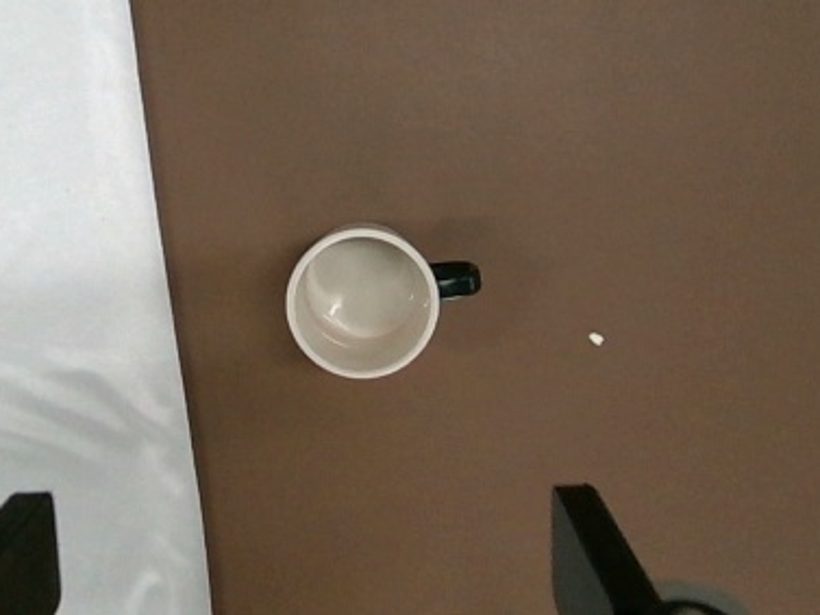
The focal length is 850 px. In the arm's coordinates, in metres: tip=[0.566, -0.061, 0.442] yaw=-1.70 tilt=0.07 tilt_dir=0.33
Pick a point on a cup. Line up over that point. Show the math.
Cup: at (364, 294)
Where the gripper would land: (360, 244)
Error right in the picture ~ 0.003 m
Error up in the picture ~ -0.036 m
Picture right, in the arm's axes = (cos(yaw), sin(yaw)) = (cos(-1.70), sin(-1.70)) = (-0.129, -0.992)
Picture up, in the arm's axes = (-sin(yaw), cos(yaw)) = (0.992, -0.129)
Move = error right * picture right + error up * picture up = 0.003 * (-0.129, -0.992) + (-0.036) * (0.992, -0.129) = (-0.036, 0.002) m
New position = tip + move = (0.566, -0.061) + (-0.036, 0.002) = (0.530, -0.059) m
Distance to move = sqrt((-0.036)**2 + 0.002**2) = 0.036 m
Lined up already (within 0.02 m)? 0.036 >= 0.02, so no
